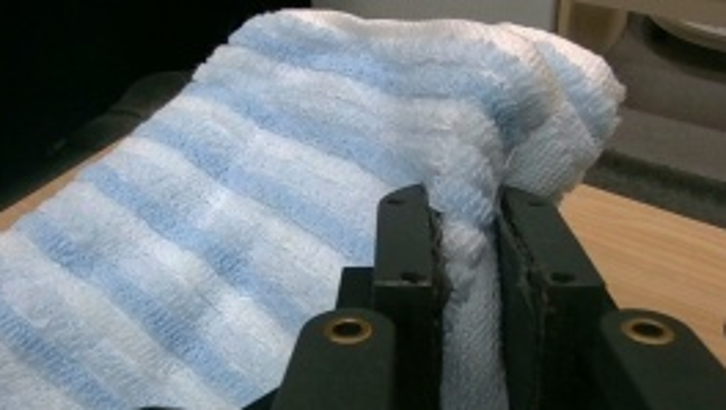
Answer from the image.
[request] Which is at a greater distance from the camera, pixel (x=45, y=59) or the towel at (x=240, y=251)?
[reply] pixel (x=45, y=59)
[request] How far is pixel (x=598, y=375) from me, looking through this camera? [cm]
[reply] 6.6
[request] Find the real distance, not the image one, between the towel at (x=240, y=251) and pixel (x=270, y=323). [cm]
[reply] 2.0
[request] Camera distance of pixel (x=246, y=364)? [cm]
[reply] 10.0
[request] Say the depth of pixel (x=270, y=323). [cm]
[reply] 10.5
